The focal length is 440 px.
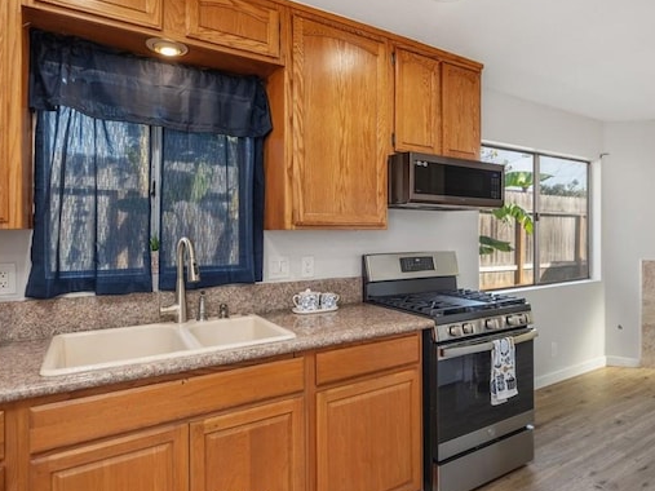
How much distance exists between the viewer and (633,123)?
4.14m

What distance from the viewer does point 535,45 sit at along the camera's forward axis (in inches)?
97.3

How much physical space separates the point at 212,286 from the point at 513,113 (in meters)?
2.75

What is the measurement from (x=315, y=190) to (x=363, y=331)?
72 centimetres

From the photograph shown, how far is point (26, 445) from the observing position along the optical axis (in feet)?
4.34

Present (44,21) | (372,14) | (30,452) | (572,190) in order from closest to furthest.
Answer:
1. (30,452)
2. (44,21)
3. (372,14)
4. (572,190)

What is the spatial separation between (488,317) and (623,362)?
2.98 meters

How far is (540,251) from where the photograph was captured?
12.7 ft

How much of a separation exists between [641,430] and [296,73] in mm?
3143

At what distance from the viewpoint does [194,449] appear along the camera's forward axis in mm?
1550

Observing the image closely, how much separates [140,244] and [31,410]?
84 centimetres

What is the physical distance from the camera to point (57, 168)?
6.08 feet

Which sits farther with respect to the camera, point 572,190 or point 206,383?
point 572,190

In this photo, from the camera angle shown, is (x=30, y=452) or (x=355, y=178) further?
(x=355, y=178)

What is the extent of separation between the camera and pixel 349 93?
2225 mm

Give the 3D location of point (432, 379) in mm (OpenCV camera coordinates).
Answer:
(499, 634, 2067)

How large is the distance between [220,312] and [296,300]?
1.28 feet

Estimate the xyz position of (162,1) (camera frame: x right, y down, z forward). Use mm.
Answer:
(-657, -973, 1777)

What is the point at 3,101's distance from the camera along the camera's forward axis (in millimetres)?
1555

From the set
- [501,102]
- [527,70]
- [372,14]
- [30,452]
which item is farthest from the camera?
[501,102]

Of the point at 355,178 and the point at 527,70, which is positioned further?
the point at 527,70

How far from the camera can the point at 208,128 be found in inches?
84.1

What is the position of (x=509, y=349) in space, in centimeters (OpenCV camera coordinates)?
(96, 54, 225)
